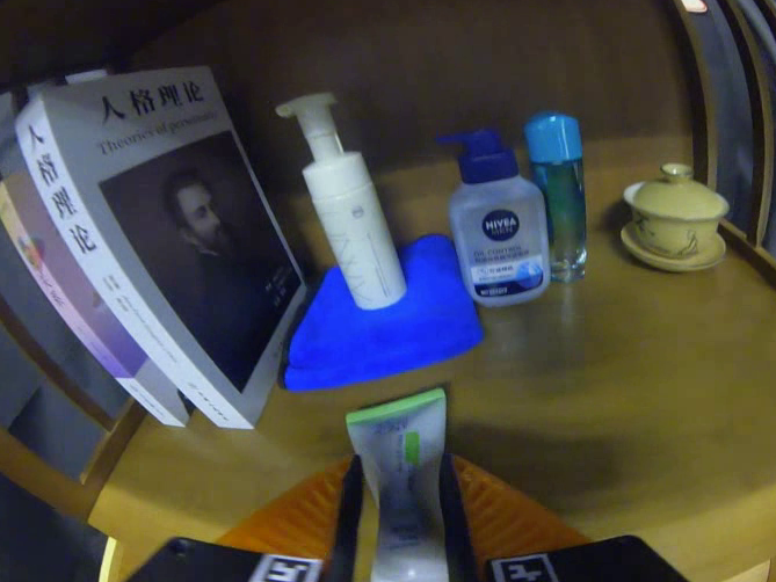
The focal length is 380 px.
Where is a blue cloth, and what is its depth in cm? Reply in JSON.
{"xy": [355, 346], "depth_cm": 23.7}
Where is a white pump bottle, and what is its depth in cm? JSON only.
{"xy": [339, 183], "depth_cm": 22.9}
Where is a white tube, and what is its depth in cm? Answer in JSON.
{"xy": [396, 430], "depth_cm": 18.6}
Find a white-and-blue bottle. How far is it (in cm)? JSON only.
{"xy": [499, 222], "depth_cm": 21.6}
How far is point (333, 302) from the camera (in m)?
0.29
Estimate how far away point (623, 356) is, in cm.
19.7
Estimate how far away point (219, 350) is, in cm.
21.1
